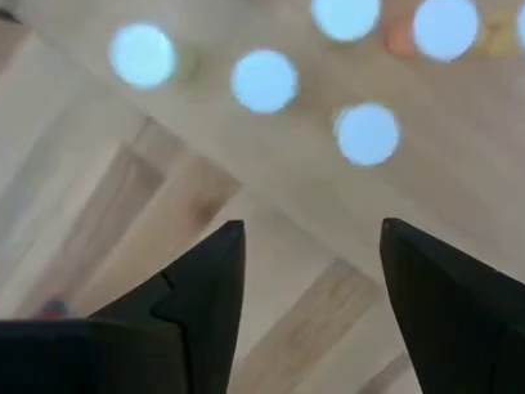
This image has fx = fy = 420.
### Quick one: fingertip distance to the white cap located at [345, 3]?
Roughly 10.6 centimeters.

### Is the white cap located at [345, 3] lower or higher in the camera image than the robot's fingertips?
Higher.

